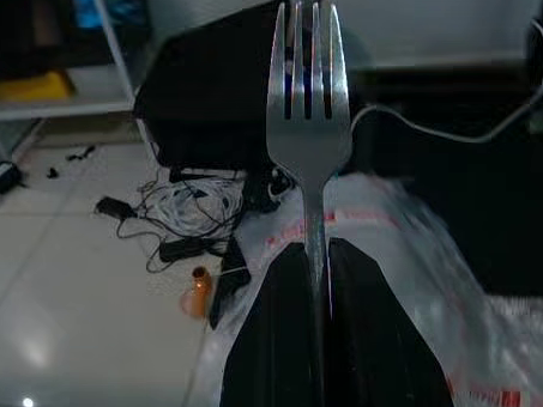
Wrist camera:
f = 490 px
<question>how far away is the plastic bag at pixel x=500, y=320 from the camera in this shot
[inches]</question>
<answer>33 in.</answer>
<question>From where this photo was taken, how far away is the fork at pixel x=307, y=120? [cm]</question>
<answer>13 cm.</answer>
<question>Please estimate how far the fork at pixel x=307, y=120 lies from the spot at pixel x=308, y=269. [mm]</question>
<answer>47 mm.</answer>
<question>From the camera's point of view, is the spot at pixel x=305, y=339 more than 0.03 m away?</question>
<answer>Yes.</answer>
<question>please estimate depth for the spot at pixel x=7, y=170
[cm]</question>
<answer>144 cm.</answer>
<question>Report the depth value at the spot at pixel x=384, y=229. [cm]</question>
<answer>76 cm.</answer>
